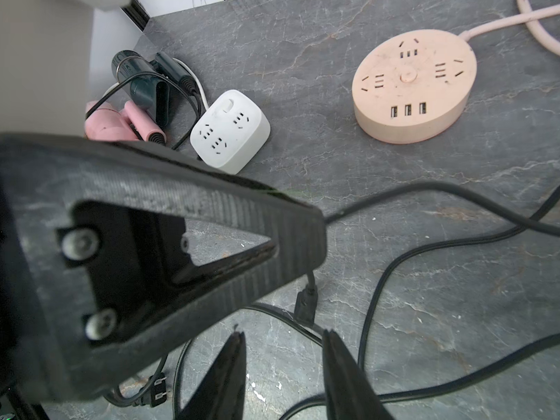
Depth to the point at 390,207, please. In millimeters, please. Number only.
227

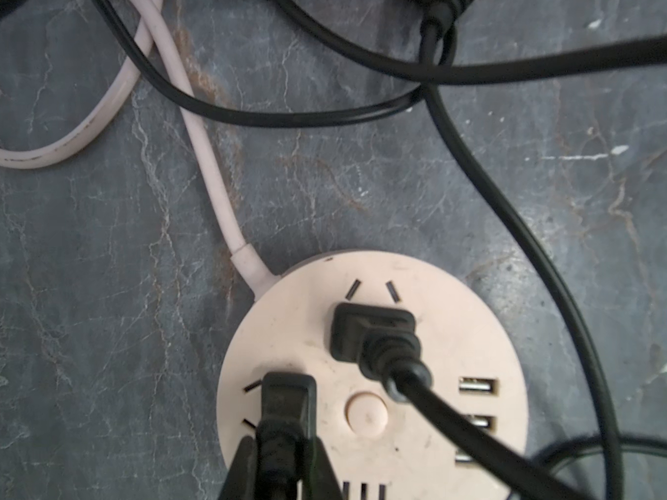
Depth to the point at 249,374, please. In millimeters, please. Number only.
115

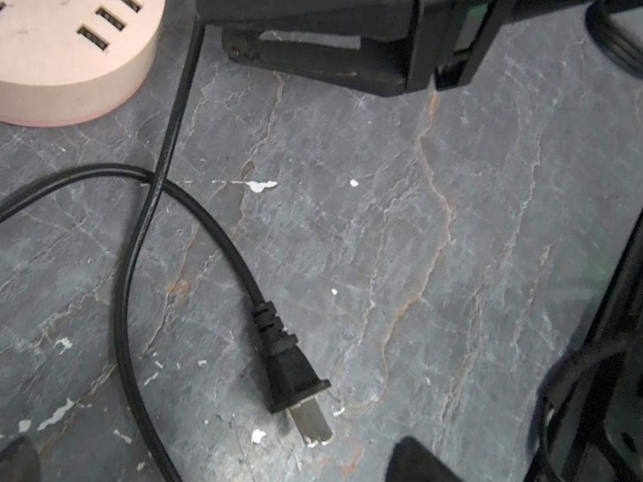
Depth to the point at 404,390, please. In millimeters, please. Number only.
213

